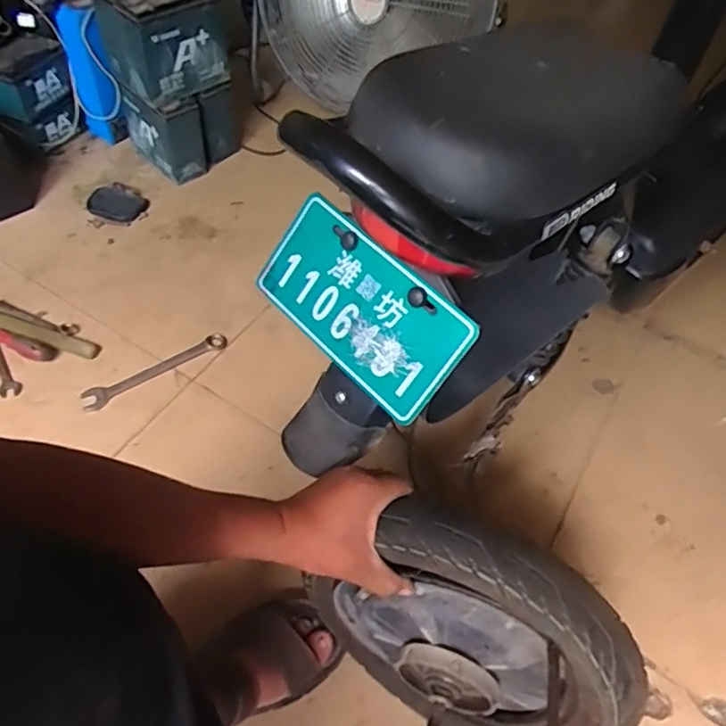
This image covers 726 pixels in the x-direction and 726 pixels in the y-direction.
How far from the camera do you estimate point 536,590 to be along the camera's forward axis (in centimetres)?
46.7

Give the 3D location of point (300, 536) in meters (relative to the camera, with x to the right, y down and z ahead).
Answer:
(-0.053, 0.147, 0.509)

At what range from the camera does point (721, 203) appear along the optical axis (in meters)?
0.889

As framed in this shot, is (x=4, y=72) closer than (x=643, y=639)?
No

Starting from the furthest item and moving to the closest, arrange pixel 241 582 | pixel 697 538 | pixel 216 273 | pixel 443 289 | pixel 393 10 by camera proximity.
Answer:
1. pixel 393 10
2. pixel 216 273
3. pixel 697 538
4. pixel 241 582
5. pixel 443 289

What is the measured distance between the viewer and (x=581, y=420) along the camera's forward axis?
3.320ft

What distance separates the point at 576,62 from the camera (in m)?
0.464

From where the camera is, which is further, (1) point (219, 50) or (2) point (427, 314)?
(1) point (219, 50)

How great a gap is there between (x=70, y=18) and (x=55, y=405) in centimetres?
77.2

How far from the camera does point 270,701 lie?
0.687 m

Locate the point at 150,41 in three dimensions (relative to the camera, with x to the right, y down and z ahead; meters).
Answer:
(-0.371, -0.561, 1.050)

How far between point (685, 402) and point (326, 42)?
1.007m

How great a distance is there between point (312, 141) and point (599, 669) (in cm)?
43.7

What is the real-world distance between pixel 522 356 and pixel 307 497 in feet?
0.745

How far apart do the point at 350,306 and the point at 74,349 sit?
0.703 metres

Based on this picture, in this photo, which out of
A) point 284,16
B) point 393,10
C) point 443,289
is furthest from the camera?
point 284,16

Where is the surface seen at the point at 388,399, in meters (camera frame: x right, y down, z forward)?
(0.019, 0.028, 0.459)

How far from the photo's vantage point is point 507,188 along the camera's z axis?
1.217ft

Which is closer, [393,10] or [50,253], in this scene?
[50,253]

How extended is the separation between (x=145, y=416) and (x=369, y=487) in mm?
530

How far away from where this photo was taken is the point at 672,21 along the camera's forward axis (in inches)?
23.90

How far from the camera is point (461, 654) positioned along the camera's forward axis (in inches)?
21.89

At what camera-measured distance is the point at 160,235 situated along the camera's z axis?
1.163 metres
